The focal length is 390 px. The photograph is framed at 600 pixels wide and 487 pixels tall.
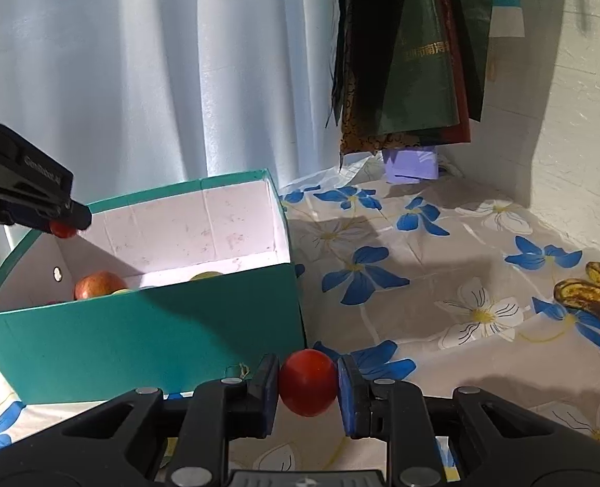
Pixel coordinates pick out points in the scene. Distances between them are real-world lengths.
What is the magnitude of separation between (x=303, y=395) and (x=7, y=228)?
571 millimetres

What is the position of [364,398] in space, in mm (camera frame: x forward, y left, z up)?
(93, -17, -40)

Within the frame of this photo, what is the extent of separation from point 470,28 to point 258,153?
14.77 inches

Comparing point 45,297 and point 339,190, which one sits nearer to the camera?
point 45,297

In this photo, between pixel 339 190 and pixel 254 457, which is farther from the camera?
pixel 339 190

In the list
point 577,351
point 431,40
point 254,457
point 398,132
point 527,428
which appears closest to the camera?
point 527,428

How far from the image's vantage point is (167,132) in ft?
1.778

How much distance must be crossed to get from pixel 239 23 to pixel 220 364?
462mm

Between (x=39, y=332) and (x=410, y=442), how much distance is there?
0.937 ft

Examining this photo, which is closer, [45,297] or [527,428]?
[527,428]

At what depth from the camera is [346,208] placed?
0.570m

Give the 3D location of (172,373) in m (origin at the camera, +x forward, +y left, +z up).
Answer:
(0.282, 0.101, -0.101)

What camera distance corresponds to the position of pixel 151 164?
55.9 centimetres

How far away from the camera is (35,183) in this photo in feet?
0.505

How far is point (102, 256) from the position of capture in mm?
441

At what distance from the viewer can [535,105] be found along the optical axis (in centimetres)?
44.4

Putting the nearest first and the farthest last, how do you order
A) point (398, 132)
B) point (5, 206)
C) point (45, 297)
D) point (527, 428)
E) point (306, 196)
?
1. point (527, 428)
2. point (5, 206)
3. point (45, 297)
4. point (398, 132)
5. point (306, 196)

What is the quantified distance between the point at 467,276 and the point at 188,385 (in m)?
0.303

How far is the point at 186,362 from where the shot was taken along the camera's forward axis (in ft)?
0.914

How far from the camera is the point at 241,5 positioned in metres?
0.478

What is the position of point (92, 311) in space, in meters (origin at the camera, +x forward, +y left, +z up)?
(0.242, 0.146, -0.046)

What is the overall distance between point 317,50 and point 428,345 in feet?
1.514

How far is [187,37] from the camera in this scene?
19.29 inches
